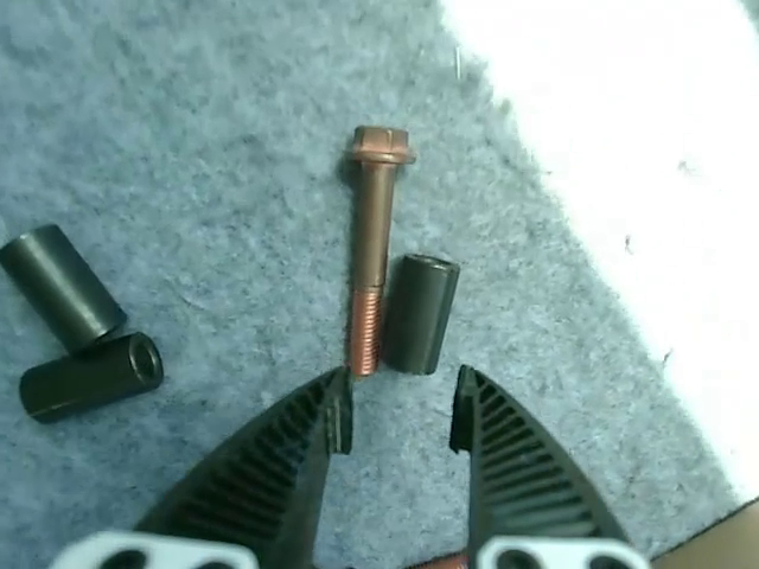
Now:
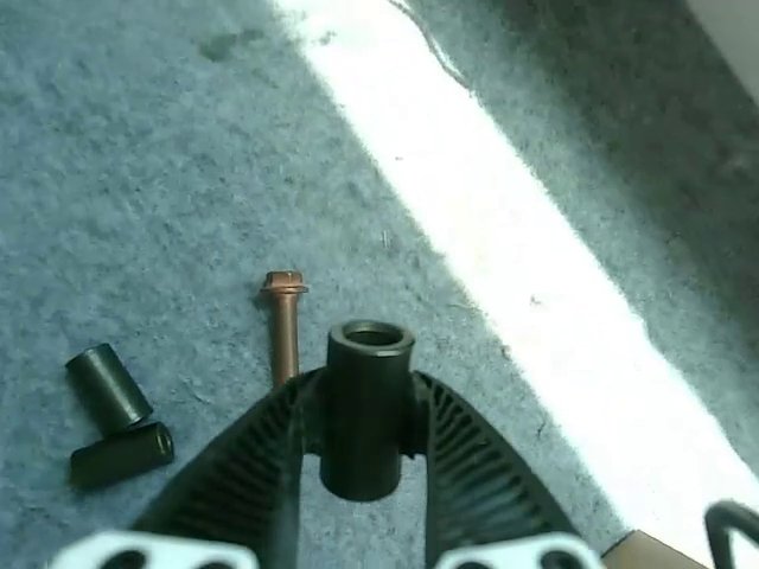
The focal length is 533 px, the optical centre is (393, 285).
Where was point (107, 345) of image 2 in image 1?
[55, 227]
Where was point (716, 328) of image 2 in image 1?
out of view
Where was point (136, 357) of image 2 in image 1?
[101, 244]
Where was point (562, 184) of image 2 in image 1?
out of view
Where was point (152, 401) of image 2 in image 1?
[126, 304]
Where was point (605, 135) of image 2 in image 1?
out of view
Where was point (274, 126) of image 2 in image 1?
out of view
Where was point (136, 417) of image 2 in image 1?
[102, 329]
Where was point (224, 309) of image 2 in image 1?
[217, 176]
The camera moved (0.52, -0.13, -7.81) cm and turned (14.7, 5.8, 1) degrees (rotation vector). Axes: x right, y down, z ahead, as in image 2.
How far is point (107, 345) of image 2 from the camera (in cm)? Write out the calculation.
In image 1: (55, 227)
Lens distortion: small
Without the rotation = (55, 227) rotated by (-14.7, -5.8, -1) degrees = (-29, 372)
Disparity in x = -29 - 107 = -136 px
Pixels from centre = -29 - 393 = -422 px
Depth = (focal length · move right - pixels from centre · move ahead) / disparity = (533 · 0.52 - (-422) · (-7.81)) / (-136) = (277.16 - 3295.82) / (-136) = -3018.66 / (-136) = 22.2 cm
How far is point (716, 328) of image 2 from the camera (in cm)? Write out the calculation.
In image 1: out of view, so can't triangulate
Estimated depth ≈ 28.3 cm
